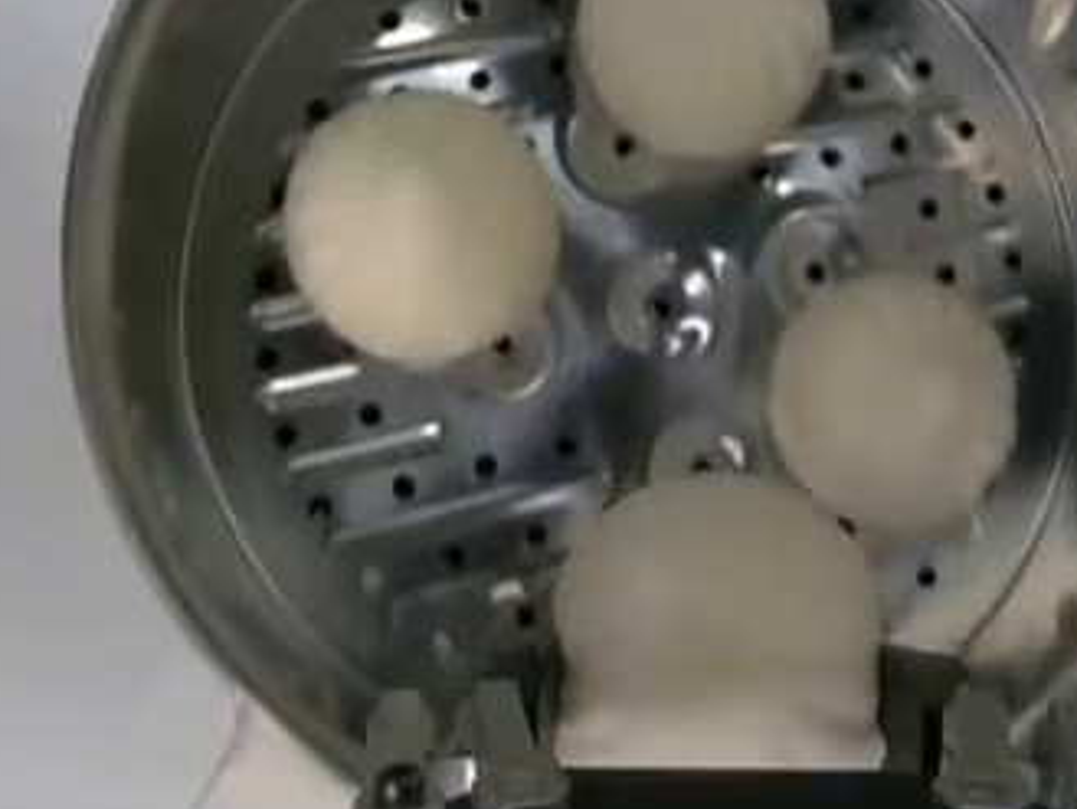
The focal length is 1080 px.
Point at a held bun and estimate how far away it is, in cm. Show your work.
Location: (711, 617)
Edges: (554, 620), (878, 620)
Size in the image = 878 - 554 = 324 px
Physical size ≈ 7.2 cm
Distance = focal length * physical size / size in the image = 1080 * 7.2 / 324 = 24.0 cm
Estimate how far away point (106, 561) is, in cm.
43.2
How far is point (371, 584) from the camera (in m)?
0.31
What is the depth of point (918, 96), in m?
0.34
